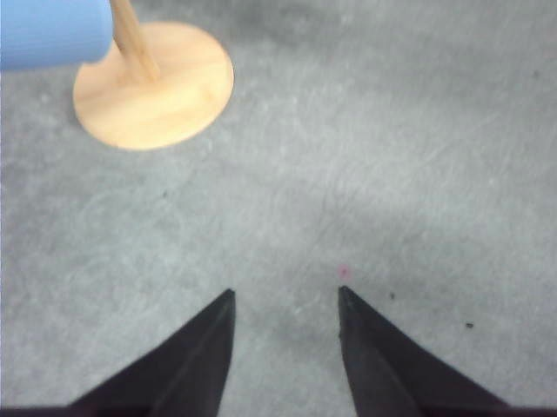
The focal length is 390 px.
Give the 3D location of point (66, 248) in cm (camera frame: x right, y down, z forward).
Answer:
(-17.2, 3.2, 30.9)

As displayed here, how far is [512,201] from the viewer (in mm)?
305

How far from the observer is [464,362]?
25.6 centimetres

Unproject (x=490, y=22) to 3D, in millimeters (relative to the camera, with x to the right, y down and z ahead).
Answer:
(203, -184, 392)

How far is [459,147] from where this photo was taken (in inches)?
12.95

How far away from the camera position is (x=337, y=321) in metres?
0.27

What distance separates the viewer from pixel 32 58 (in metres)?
0.23

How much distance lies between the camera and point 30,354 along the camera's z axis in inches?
10.79

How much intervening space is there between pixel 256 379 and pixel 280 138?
7.62 inches

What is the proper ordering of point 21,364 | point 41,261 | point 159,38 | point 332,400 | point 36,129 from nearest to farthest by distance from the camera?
point 332,400, point 21,364, point 41,261, point 36,129, point 159,38

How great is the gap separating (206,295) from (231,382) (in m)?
0.06

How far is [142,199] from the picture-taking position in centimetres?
32.5

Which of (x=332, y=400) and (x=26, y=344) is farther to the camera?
(x=26, y=344)

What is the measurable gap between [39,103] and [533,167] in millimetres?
445

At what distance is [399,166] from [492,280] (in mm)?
109

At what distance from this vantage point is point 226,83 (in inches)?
14.35
